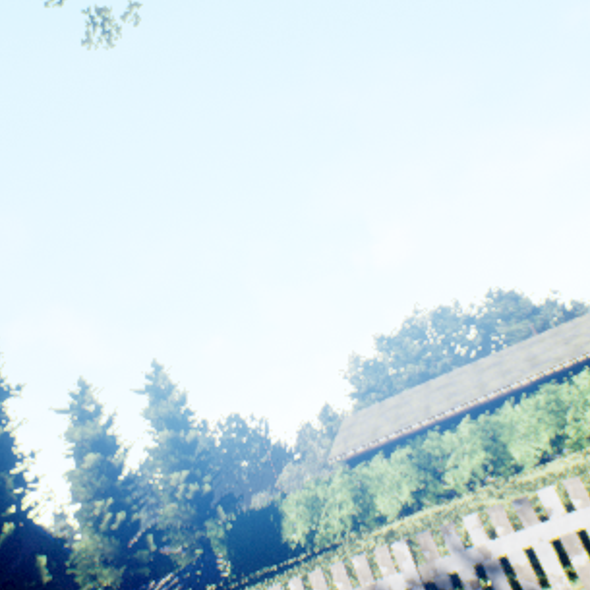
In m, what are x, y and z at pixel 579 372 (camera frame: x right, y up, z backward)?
(13.67, -3.54, -31.09)

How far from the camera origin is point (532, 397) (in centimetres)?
2887

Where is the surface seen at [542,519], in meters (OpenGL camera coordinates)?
(4.91, -4.39, -13.13)

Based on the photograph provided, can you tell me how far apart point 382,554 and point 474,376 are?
31298 millimetres

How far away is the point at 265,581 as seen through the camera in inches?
927

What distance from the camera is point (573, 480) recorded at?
4645mm

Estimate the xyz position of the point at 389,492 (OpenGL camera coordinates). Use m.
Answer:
(4.26, -8.87, -29.74)

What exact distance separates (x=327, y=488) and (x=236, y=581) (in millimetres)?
5772

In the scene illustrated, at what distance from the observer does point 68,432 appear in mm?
30098

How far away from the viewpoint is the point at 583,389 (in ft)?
91.5

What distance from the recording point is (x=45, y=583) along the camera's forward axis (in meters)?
21.1

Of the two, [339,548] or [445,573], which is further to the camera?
[339,548]

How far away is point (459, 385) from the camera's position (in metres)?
34.6

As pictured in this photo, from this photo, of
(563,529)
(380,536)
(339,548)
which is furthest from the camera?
(339,548)

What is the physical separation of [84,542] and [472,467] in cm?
1752

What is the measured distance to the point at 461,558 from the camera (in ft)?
15.7

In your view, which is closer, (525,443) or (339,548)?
(339,548)

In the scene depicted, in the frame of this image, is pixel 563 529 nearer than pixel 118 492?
Yes

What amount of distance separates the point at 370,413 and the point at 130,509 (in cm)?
1536

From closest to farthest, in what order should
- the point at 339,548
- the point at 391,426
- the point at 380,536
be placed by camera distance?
the point at 380,536 → the point at 339,548 → the point at 391,426

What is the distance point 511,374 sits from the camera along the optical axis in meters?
32.2

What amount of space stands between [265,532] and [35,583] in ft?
42.1

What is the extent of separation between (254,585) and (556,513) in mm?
21362
